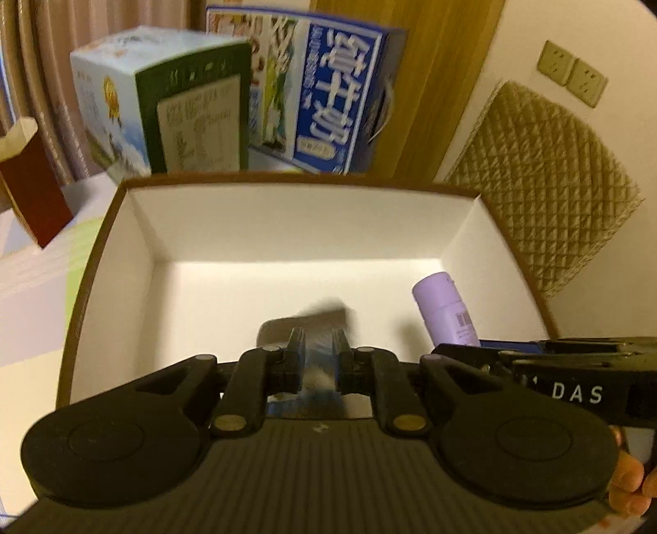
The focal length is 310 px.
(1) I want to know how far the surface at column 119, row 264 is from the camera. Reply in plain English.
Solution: Its depth is about 21.2 cm.
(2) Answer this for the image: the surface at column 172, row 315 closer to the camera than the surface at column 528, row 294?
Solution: No.
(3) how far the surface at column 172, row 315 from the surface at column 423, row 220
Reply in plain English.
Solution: ~27.3 cm
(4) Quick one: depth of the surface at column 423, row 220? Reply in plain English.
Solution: The depth is 30.7 cm.
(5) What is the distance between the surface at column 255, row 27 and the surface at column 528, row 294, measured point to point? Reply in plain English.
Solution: Looks like 41.6 cm.
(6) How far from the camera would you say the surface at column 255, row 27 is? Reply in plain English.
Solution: It's 29.2 cm away.
